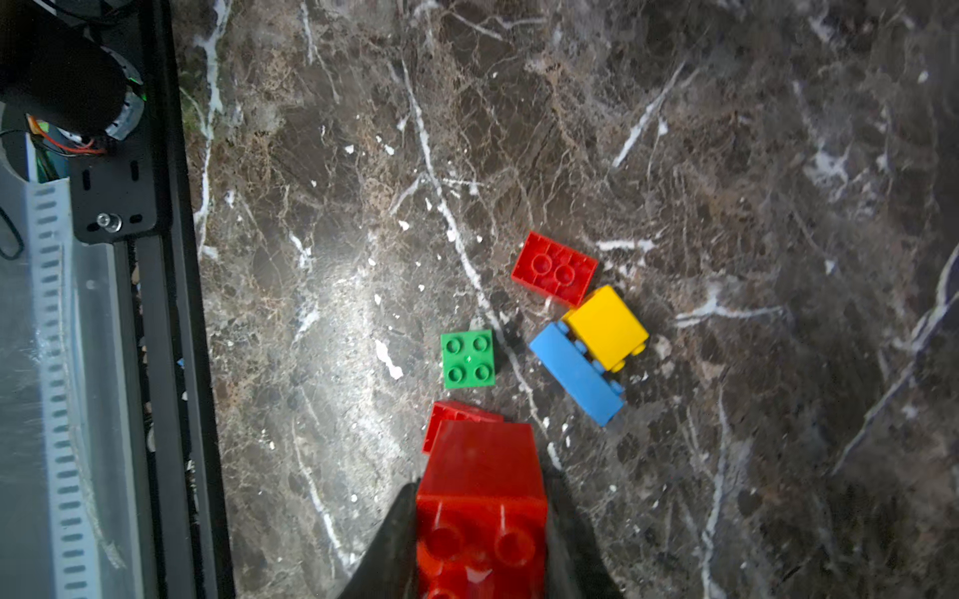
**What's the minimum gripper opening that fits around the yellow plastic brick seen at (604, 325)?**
33 mm.

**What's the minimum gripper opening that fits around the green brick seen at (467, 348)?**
31 mm.

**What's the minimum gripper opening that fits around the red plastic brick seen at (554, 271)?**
32 mm.

